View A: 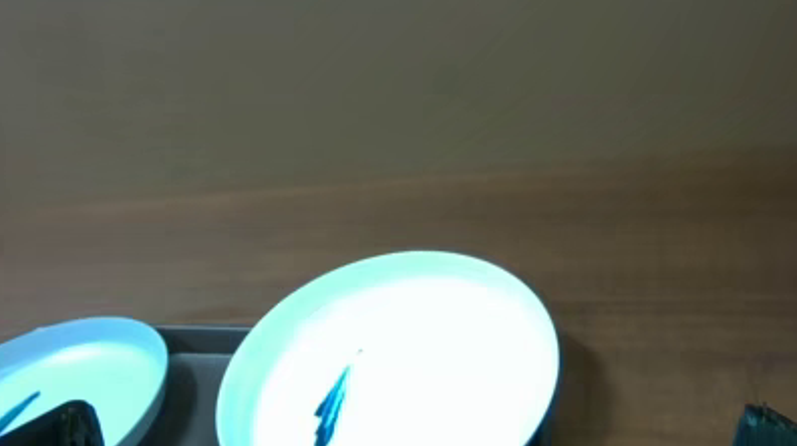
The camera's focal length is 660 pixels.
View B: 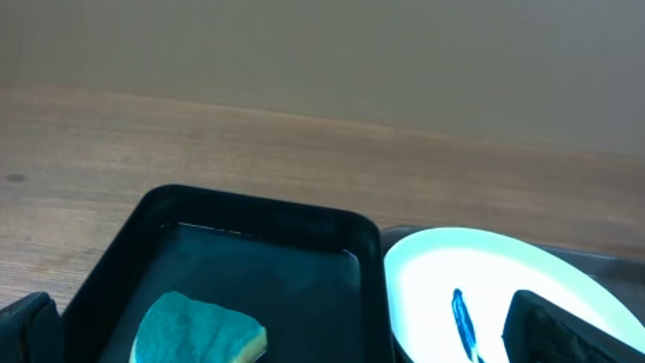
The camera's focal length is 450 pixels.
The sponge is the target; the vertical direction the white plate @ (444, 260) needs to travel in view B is down.
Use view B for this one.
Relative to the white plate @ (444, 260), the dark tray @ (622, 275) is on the right in the image.
